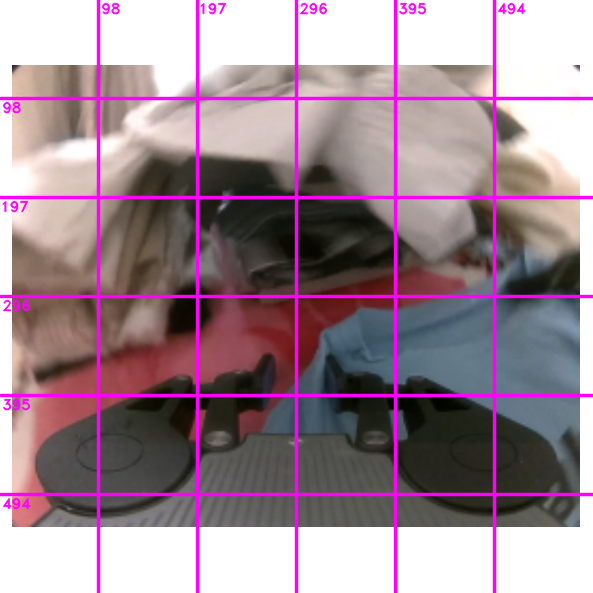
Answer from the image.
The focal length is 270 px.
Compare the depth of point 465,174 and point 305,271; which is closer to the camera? point 465,174
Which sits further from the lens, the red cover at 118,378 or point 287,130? red cover at 118,378
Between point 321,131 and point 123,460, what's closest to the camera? point 123,460
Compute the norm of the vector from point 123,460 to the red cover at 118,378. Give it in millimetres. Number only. 144
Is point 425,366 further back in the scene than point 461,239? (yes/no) yes
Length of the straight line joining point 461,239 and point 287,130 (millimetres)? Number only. 99
